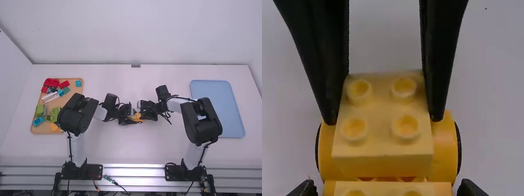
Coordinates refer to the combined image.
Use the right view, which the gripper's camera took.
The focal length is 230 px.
Depth order question: does the spot at pixel (285, 184) come after the spot at pixel (393, 134) going away from the camera? (Y/N) -> Y
How far do you reckon the spot at pixel (393, 134) is from the spot at pixel (445, 175)? -> 3.0 centimetres
How far does the camera sit from the spot at pixel (445, 175)? -> 8.5 centimetres
Less than 16 centimetres from the camera: is that where the spot at pixel (319, 157) is? (Y/N) -> Y
Tell me the distance between the camera and the spot at pixel (288, 39). -> 17.7 centimetres
What's the depth of the spot at pixel (409, 121) in this frame? -> 7.5 centimetres
